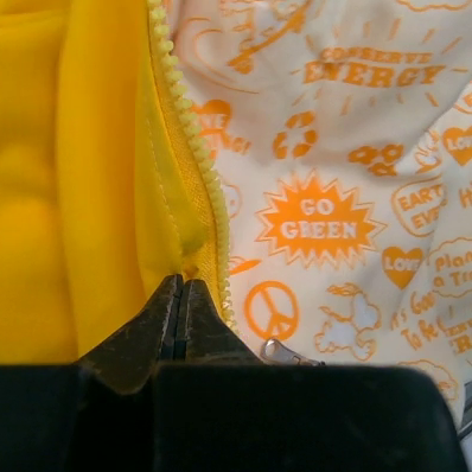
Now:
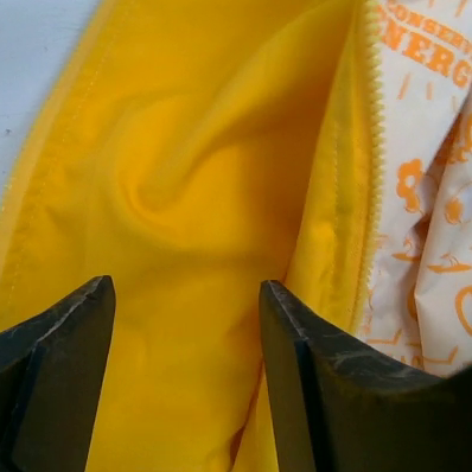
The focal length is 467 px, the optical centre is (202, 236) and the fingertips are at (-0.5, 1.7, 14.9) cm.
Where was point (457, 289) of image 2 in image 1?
[246, 291]
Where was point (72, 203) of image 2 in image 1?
out of view
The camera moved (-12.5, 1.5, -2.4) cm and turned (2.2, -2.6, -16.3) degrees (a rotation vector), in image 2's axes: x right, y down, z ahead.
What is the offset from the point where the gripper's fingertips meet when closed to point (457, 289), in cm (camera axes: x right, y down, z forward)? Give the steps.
In image 1: (246, 291)
Lens distortion: small
With the camera's turn undone = (246, 291) rotated by (-2.2, 2.6, 16.3) degrees = (248, 323)
Parallax in x = 248 - 457 = -209 px
Pixels from centre = 248 - 202 = 46 px
Depth = (focal length × move right - pixels from centre × move ahead) / parallax = (467 × (-12.5) - 46 × (-2.4)) / (-209) = (-5837.5 - (-110.4)) / (-209) = -5727.1 / (-209) = 27.4 cm
Right of the camera = (x - centre x) × depth / focal length = (457 - 202) × 27.4 / 467 = 15.0 cm
Down from the camera = (y - centre y) × depth / focal length = (289 - 236) × 27.4 / 467 = 3.1 cm
Offset = (right, down, depth) - fingertips = (15.0, 3.1, 27.4) - (-0.5, 1.7, 14.9) = (15.5, 1.4, 12.5) cm
Is that point where the fingertips would close? no
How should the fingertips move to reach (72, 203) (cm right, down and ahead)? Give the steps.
In image 1: out of view, so can't triangulate
Estimated depth ≈ 21.6 cm
Right of the camera = (x - centre x) × depth / focal length = (72 - 202) × 21.6 / 467 = -6.0 cm
Down from the camera = (y - centre y) × depth / focal length = (203 - 236) × 21.6 / 467 = -1.5 cm
Offset = (right, down, depth) - fingertips = (-6.0, -1.5, 21.6) - (-0.5, 1.7, 14.9) = (-5.5, -3.2, 6.7) cm
Is that point where the fingertips would close? no
